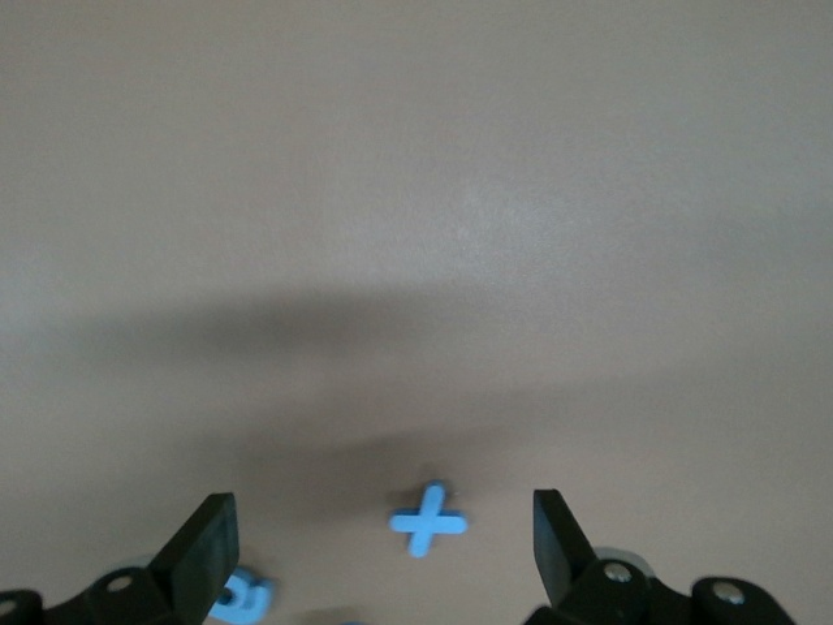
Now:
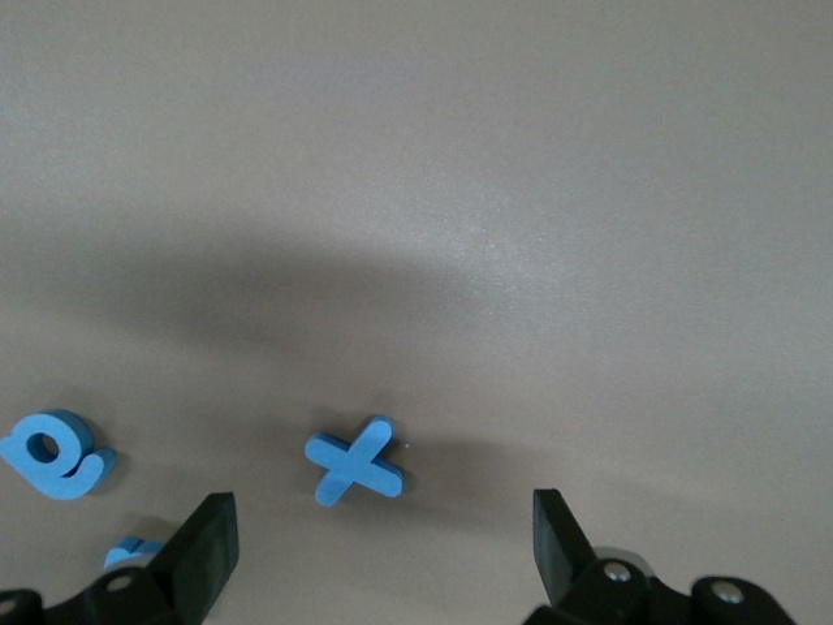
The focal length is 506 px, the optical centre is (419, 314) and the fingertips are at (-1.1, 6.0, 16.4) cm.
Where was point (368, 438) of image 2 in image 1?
[429, 500]
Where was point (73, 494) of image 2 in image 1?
[255, 617]
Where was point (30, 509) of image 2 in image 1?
out of view
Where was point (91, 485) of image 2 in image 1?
[264, 607]
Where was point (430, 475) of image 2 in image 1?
[481, 506]
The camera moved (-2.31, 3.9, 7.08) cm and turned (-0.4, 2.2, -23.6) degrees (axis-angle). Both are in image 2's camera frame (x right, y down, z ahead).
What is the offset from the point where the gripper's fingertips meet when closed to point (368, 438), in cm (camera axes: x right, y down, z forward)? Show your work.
Same point in image 1: (429, 500)
Lens distortion: small
Corrected for the turn = (429, 500) rotated by (0.4, -2.2, 23.6) degrees = (335, 481)
Disparity in y = 481 - 438 = 43 px
Pixels from centre = 481 - 314 = 167 px
Depth = (focal length * move down - pixels from centre * move ahead) / disparity = (506 * 3.9 - 167 * 7.08) / 43 = (1973.4 - 1182.36) / 43 = 791.04 / 43 = 18.4 cm
Right of the camera = (x - centre x) * depth / focal length = (368 - 419) * 18.4 / 506 = -1.9 cm
Down from the camera = (y - centre y) * depth / focal length = (438 - 314) * 18.4 / 506 = 4.5 cm
From the fingertips = (right, down, depth) - fingertips = (-1.9, 4.5, 18.4) - (-1.1, 6.0, 16.4) = (-0.8, -1.5, 2.0) cm
Between the fingers? no
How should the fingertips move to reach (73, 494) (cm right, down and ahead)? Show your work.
Same point in image 1: (255, 617)
Lens distortion: small
Corrected for the turn = (255, 617) rotated by (0.4, -2.2, 23.6) degrees = (125, 522)
Disparity in x = 125 - 73 = 52 px
Pixels from centre = 125 - 419 = -294 px
Depth = (focal length * move right - pixels from centre * move ahead) / disparity = (506 * (-2.31) - (-294) * 7.08) / 52 = (-1168.86 - (-2081.52)) / 52 = 912.66 / 52 = 17.6 cm
Right of the camera ≈ -12.2 cm
Down from the camera ≈ 6.3 cm
From the fingertips = (right, down, depth) - fingertips = (-12.2, 6.3, 17.6) - (-1.1, 6.0, 16.4) = (-11.1, 0.3, 1.2) cm
Between the fingers? no
